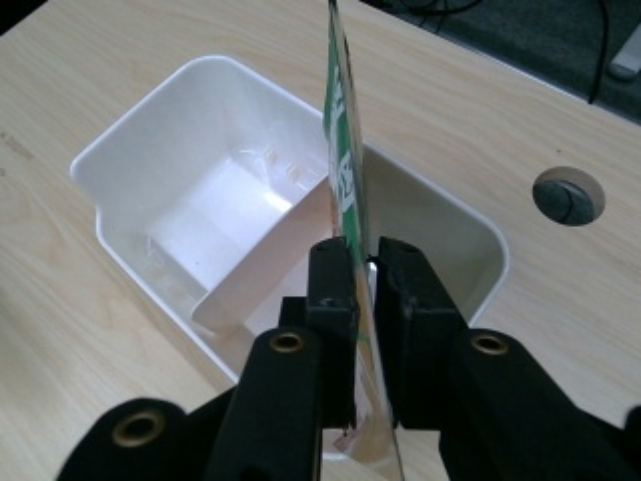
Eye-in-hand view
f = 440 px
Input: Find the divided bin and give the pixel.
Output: 143,129
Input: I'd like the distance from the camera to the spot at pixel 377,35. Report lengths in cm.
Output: 39.7cm
